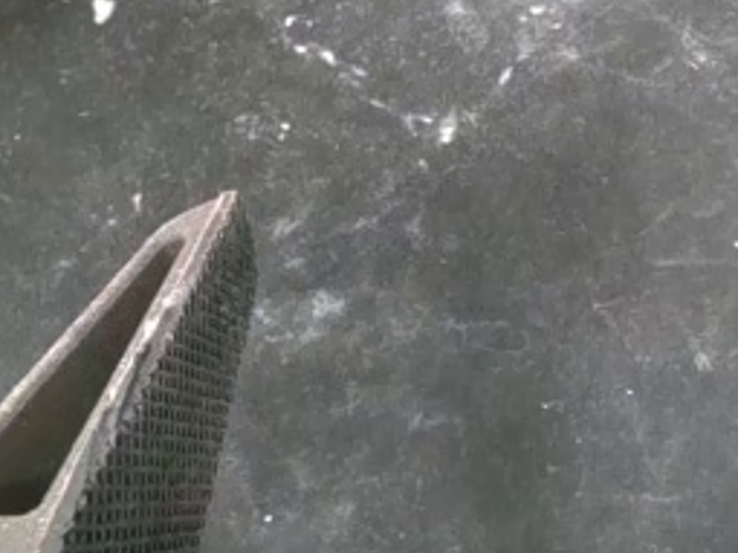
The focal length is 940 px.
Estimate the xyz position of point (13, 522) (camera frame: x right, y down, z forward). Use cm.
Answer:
(-2.8, 2.0, 8.1)

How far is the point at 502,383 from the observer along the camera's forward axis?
0.22 meters

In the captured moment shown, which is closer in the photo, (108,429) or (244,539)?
(108,429)

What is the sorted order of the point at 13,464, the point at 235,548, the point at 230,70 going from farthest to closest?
the point at 230,70 > the point at 235,548 > the point at 13,464

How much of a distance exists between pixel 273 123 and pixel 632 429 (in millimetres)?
116

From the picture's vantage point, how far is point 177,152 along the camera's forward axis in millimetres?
236

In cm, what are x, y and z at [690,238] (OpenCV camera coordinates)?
(8.3, -1.0, 23.3)

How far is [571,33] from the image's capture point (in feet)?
0.81

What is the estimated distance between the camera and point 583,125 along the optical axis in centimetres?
24.0

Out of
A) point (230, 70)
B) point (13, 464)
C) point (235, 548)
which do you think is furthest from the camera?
point (230, 70)

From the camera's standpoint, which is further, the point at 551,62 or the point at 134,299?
the point at 551,62

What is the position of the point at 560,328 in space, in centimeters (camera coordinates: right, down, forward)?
(4.7, 1.3, 22.7)

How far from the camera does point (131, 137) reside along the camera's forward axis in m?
0.24

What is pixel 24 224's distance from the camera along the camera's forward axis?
0.757 feet

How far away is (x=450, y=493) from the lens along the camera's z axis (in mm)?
217

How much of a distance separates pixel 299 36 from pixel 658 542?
15.4 cm

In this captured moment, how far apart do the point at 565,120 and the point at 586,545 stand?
107 mm

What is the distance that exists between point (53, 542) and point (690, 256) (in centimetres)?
18.9

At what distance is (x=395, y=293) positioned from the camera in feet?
0.75

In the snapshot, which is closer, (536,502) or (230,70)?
(536,502)

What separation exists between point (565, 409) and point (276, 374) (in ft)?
0.23

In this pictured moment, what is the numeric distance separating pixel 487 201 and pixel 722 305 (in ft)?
0.21

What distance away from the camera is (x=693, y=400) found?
22.3 centimetres
